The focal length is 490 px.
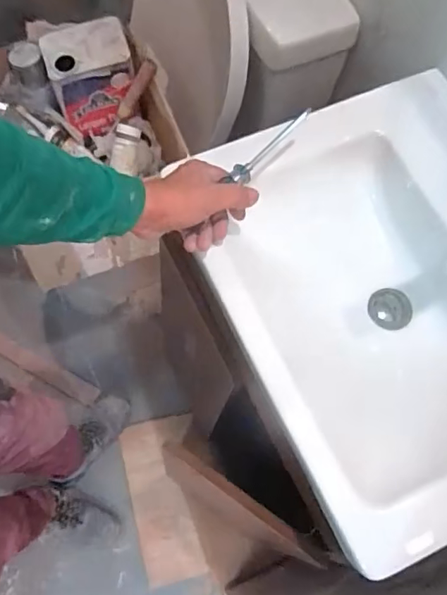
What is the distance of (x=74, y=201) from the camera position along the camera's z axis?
0.445 m

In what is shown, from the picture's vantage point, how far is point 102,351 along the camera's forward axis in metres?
1.341

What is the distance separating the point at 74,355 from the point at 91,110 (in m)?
0.641

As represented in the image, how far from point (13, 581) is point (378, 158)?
1203mm

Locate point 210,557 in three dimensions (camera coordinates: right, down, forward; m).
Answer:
(-0.038, 0.665, 1.159)

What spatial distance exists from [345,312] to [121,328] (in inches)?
31.28

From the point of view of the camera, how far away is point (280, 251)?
0.702 m

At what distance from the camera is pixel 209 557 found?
3.803 ft

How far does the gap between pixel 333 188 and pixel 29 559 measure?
3.608 feet

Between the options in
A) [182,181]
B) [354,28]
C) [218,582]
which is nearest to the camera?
[182,181]

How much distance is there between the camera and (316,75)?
3.007ft

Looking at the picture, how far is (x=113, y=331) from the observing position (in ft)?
4.442

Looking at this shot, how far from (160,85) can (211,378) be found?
68.4cm

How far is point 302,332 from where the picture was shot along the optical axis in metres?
0.703

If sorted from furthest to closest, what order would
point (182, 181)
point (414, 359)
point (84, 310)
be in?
1. point (84, 310)
2. point (414, 359)
3. point (182, 181)

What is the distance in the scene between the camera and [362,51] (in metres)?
0.876

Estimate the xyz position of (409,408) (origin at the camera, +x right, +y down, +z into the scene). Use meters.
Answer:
(0.235, 0.151, 0.637)

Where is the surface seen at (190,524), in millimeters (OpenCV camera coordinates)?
(-89, 590, 1184)

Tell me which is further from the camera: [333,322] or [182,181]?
[333,322]

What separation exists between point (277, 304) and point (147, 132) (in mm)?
535

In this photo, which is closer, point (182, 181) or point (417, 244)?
point (182, 181)

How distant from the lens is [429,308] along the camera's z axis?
69.7 cm

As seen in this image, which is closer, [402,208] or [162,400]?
[402,208]
